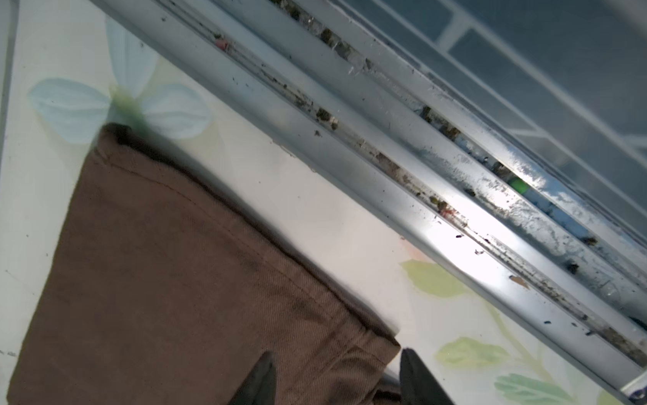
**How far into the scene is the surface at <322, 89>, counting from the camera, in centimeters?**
Depth: 15.9cm.

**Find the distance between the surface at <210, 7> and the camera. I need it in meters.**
Looks like 0.164m.

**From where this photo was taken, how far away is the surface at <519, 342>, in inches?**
6.0in from the camera.

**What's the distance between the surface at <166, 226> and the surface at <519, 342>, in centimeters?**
Somewhere around 23.4cm.

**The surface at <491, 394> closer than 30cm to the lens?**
yes

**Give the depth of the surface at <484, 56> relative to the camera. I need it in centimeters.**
It's 10.0cm away.

